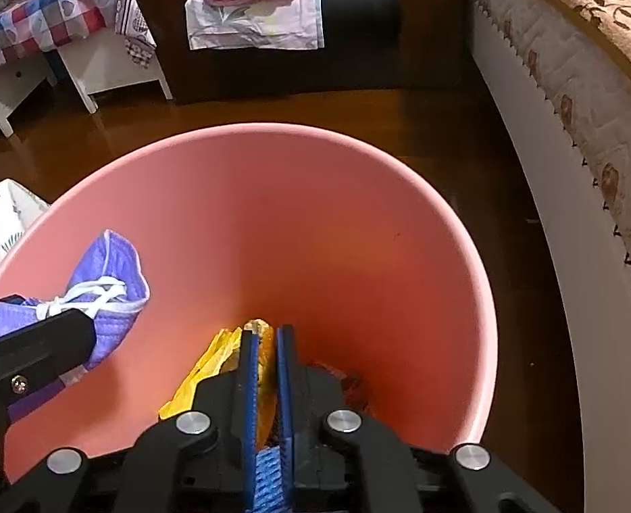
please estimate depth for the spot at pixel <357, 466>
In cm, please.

In camera coordinates, the spot at pixel <357, 466> has a depth of 7 centimetres.

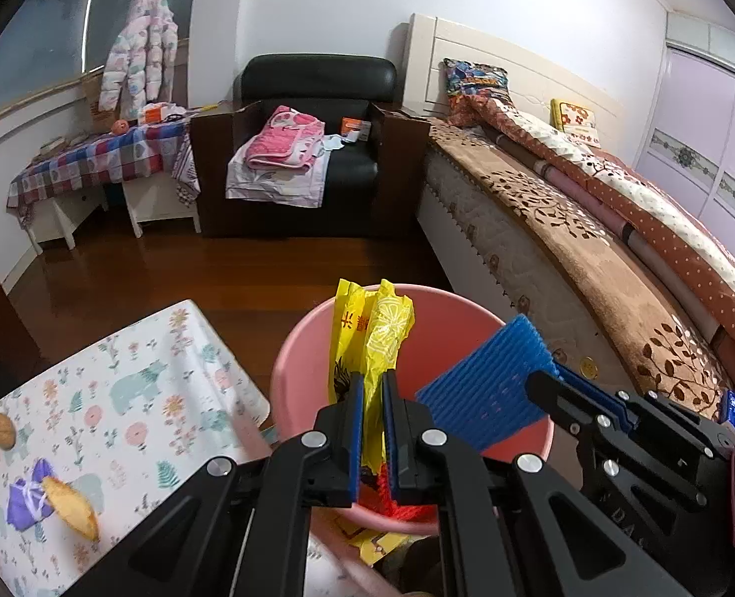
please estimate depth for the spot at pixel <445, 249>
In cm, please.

In camera coordinates, the spot at pixel <445, 249> has a depth of 104 centimetres.

